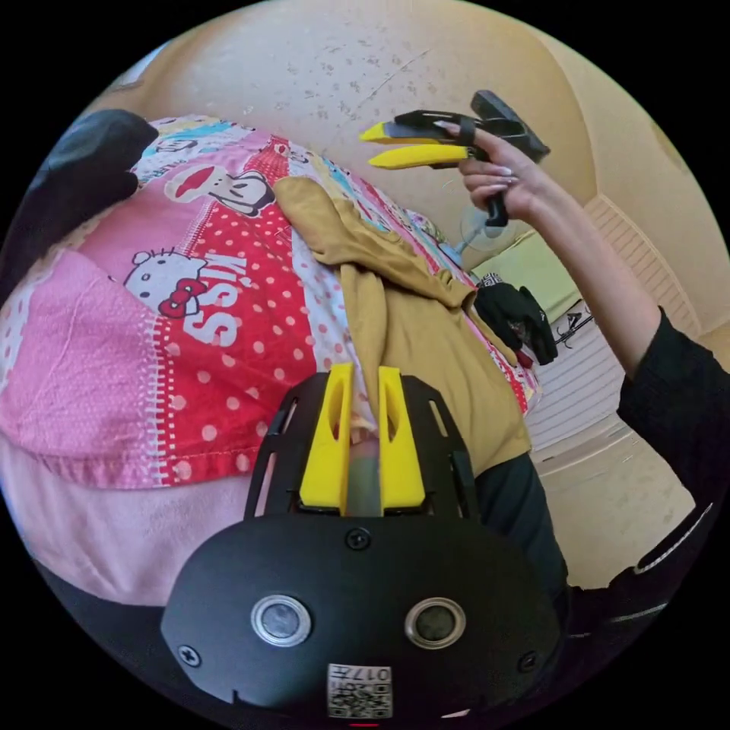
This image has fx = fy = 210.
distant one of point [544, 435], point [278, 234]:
Point [544, 435]
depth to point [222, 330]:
123 millimeters
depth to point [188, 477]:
73 millimeters
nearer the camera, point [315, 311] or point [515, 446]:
Point [315, 311]
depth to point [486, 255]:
2111 millimeters
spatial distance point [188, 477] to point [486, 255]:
2922 millimeters
